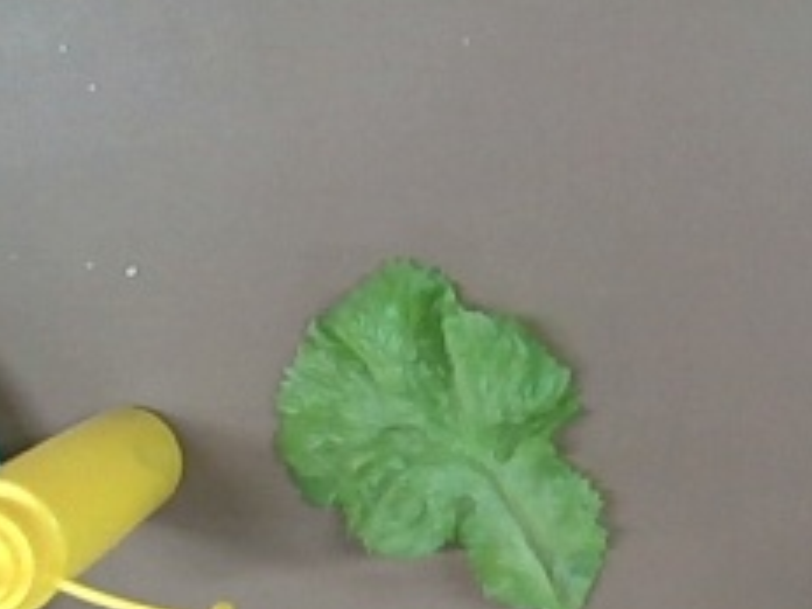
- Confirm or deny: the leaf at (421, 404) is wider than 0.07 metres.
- yes
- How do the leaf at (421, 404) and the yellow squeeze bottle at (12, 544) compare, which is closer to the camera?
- the yellow squeeze bottle
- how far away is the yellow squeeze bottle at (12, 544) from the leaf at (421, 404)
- roughly 7.1 inches
